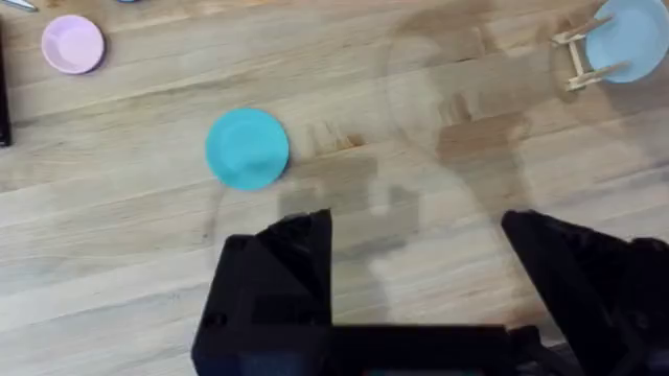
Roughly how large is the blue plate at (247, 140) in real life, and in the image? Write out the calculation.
Physical size ≈ 11.4 cm
Edges: (206, 149), (287, 149)
Apparent size = 287 - 206 = 81 px
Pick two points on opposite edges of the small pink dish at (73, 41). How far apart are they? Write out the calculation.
Physical size ≈ 8.0 cm
Edges: (42, 44), (104, 44)
Apparent size = 104 - 42 = 62 px
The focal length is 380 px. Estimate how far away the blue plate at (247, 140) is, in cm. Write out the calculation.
Depth = focal length · physical size / apparent size = 380 · 11.4 / 81 = 53.5 cm
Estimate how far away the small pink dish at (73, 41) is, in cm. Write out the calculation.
Depth = focal length · physical size / apparent size = 380 · 8.0 / 62 = 49.0 cm
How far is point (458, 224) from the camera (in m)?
0.564
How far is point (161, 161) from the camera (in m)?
0.535
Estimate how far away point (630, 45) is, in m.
0.507
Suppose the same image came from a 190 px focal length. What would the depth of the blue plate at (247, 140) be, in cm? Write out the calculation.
Depth = focal length · physical size / apparent size = 190 · 11.4 / 81 = 26.7 cm
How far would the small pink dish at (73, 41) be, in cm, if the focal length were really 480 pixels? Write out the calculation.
Depth = focal length · physical size / apparent size = 480 · 8.0 / 62 = 61.9 cm
